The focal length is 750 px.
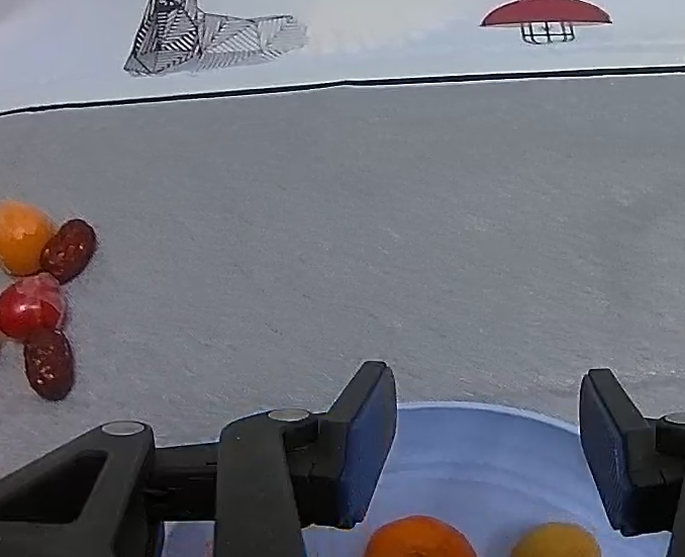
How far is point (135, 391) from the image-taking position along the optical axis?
1.004 feet

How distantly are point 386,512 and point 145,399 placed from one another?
11.3 centimetres

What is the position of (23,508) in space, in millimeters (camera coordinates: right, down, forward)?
(-37, 27, 79)

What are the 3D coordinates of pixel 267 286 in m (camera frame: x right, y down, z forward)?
(-0.033, 0.004, 0.334)

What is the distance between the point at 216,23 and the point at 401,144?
0.602 feet

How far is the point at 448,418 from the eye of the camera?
9.83 inches

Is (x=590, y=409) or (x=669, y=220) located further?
(x=669, y=220)

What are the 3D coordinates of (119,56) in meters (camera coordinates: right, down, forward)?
(-0.155, -0.145, 0.481)

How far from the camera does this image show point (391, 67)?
0.427 metres

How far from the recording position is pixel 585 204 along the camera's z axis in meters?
0.332

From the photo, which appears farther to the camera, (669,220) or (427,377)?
(669,220)

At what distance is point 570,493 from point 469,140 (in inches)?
7.90

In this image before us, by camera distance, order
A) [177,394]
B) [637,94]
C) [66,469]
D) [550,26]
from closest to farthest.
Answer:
[66,469] < [177,394] < [637,94] < [550,26]

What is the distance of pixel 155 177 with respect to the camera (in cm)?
39.5

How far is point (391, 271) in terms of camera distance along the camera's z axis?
1.072 ft

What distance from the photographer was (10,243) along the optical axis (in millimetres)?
346

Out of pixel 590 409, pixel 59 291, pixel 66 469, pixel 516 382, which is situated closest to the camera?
pixel 66 469

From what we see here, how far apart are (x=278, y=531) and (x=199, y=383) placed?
0.237 meters

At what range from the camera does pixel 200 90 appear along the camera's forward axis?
442 millimetres

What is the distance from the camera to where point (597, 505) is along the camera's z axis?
22.8 cm

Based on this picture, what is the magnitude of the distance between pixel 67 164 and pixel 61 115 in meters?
0.052

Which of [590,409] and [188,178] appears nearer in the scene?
[590,409]

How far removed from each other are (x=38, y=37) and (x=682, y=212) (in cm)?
45.2
